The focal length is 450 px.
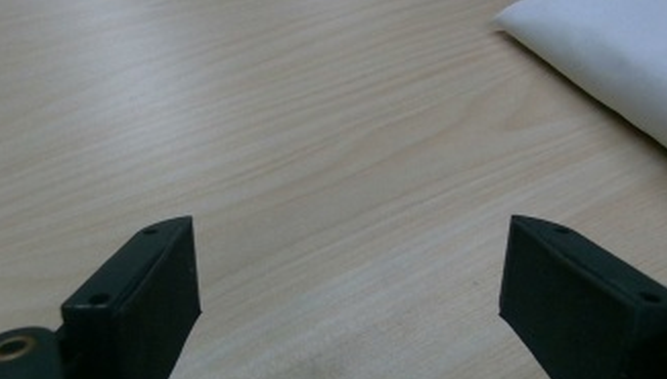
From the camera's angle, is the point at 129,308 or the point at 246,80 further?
the point at 246,80

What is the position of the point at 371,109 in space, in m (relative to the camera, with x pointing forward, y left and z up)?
(0.222, -0.018, 0.039)

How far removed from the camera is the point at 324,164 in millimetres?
197

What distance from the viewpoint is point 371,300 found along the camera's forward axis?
15.6 cm

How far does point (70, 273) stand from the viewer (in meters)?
0.156

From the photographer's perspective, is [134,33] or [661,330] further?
[134,33]

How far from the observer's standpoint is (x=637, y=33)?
8.49 inches

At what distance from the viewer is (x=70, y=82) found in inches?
8.90

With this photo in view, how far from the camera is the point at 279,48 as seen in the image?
25.3 centimetres

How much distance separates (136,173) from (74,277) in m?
0.052

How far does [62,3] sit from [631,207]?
33.3 cm

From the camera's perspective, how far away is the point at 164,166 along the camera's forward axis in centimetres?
19.1

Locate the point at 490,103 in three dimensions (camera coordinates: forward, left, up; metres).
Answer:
(0.229, -0.078, 0.043)

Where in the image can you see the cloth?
(659, 58)

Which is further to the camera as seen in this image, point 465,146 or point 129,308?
point 465,146

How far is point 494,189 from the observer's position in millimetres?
192

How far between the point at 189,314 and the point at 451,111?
17.1cm
